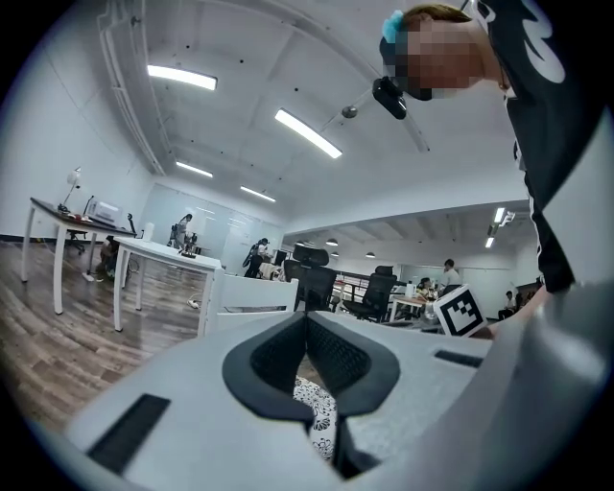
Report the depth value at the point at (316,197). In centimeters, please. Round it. 507 cm
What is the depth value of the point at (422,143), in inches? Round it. 74 in
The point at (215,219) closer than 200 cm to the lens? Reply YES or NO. NO
